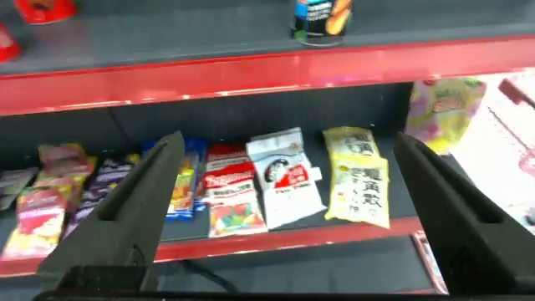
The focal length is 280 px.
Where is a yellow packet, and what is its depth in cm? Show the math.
Position in the image: (359, 180)
Endpoints: (331, 187), (387, 193)
Size in pixels = √((387 − 331)² + (193 − 187)²) = 56 px
True size ≈ 12.6 cm
Distance = focal length × true size / size in pixels = 280 × 12.6 / 56 = 63.0 cm
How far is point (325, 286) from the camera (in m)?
0.888
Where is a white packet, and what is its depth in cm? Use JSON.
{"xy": [280, 180], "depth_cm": 63.9}
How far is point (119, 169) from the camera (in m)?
0.716
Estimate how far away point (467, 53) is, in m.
0.303
